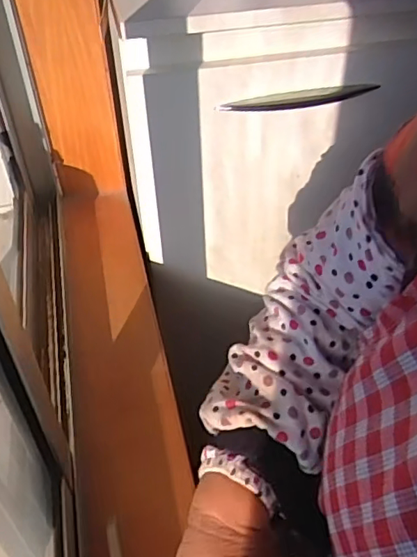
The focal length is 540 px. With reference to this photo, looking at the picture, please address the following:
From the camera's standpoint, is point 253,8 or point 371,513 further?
point 253,8

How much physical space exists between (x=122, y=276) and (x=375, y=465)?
60.5 cm

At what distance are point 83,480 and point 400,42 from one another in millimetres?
639

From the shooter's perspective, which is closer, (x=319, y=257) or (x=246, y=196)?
(x=319, y=257)

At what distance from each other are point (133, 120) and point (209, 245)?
0.769 feet

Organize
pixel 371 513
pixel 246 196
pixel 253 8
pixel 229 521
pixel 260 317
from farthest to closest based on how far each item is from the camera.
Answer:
pixel 246 196, pixel 253 8, pixel 260 317, pixel 229 521, pixel 371 513

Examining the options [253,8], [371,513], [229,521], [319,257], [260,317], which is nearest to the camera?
[371,513]

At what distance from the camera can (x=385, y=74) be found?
2.268 feet

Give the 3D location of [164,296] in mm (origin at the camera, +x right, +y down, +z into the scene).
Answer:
(-67, 28, 833)

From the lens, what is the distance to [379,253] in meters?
0.320

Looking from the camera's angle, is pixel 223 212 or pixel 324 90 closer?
pixel 324 90

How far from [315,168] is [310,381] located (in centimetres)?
46.0

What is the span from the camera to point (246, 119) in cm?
68.7

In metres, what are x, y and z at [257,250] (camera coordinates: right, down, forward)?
(0.077, -0.044, 0.858)

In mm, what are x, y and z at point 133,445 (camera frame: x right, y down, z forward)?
(-86, 190, 635)

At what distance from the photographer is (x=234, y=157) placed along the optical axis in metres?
0.730

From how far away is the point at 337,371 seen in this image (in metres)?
0.384

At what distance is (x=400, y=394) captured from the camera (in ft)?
0.856

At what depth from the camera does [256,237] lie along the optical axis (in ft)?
2.762

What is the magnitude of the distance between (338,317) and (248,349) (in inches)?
2.73

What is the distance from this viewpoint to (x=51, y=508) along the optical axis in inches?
18.03

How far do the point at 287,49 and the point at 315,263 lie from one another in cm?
38.7

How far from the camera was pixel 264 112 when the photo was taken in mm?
684
